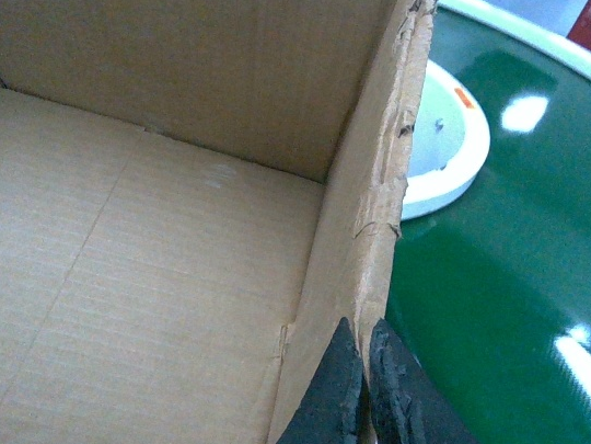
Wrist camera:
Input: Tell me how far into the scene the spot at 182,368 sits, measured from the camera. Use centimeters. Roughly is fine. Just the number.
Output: 26
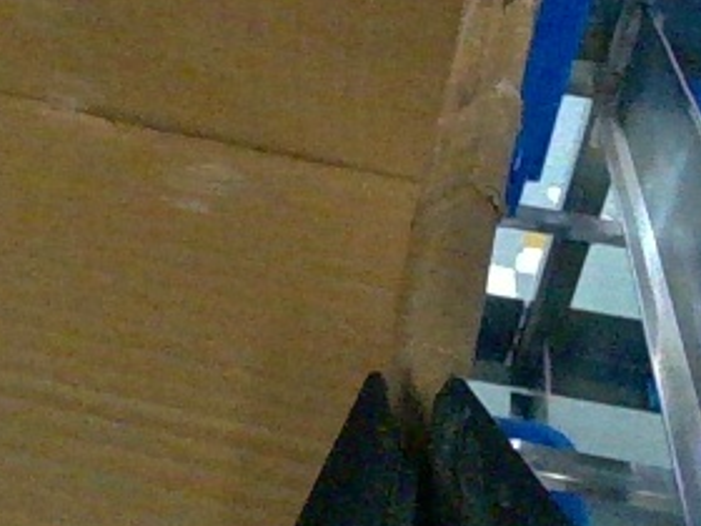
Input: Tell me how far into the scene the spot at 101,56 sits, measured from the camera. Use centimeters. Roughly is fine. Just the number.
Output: 32
